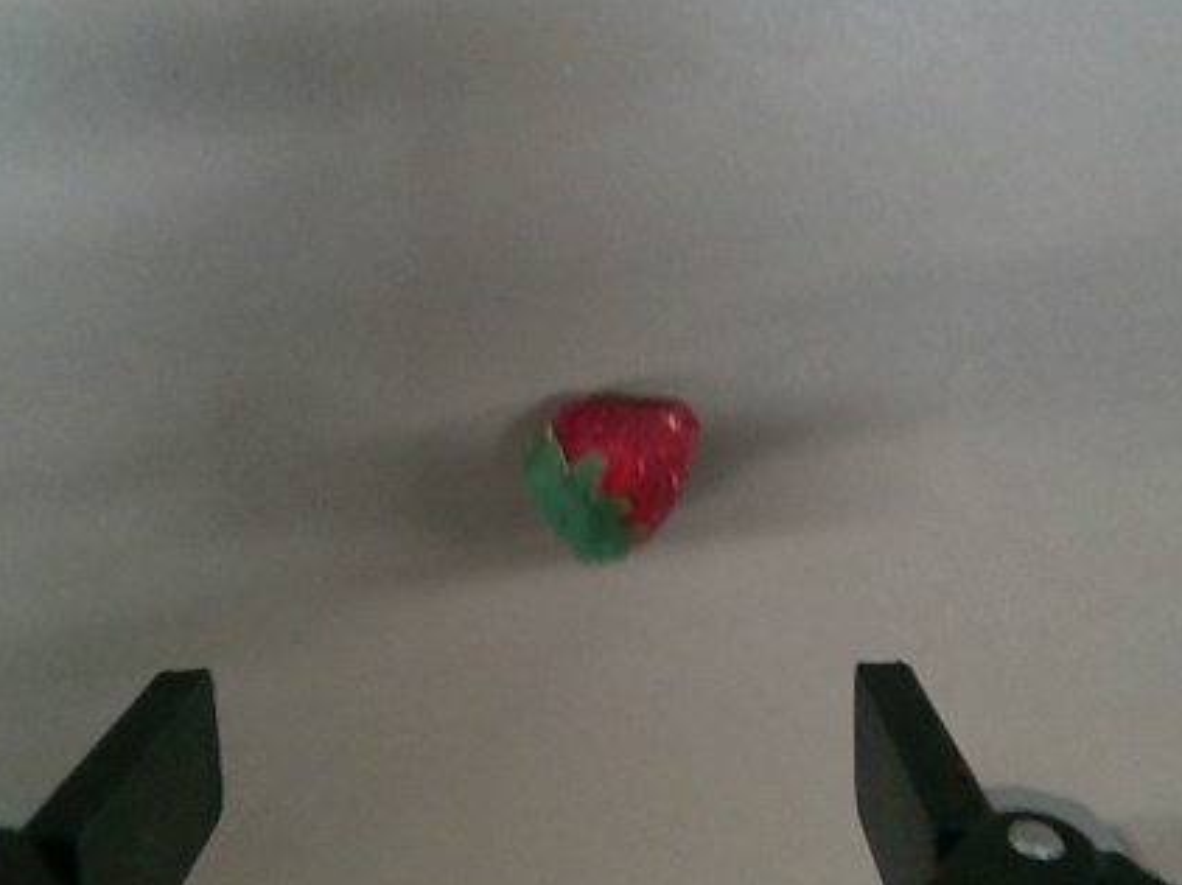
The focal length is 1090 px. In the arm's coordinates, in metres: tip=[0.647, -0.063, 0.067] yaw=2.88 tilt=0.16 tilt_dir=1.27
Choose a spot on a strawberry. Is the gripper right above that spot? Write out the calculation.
Strawberry: pixel (612, 455)
Where the gripper would land: (553, 517)
Error right in the picture ≈ 0.012 m
Error up in the picture ≈ 0.013 m
Picture right, in the arm's axes = (cos(yaw), sin(yaw)) = (cos(2.88), sin(2.88)) = (-0.966, 0.259)
Picture up, in the arm's axes = (-sin(yaw), cos(yaw)) = (-0.259, -0.966)
Move = error right · picture right + error up · picture up = 0.012 · (-0.966, 0.259) + 0.013 · (-0.259, -0.966) = (-0.015, -0.009) m
Target = tip + move = (0.647, -0.063) + (-0.015, -0.009) = (0.632, -0.072) m
Distance to move = √((-0.015)² + (-0.009)²) = 0.017 m
Lined up (within 0.02 m)? 0.017 < 0.02, so yes
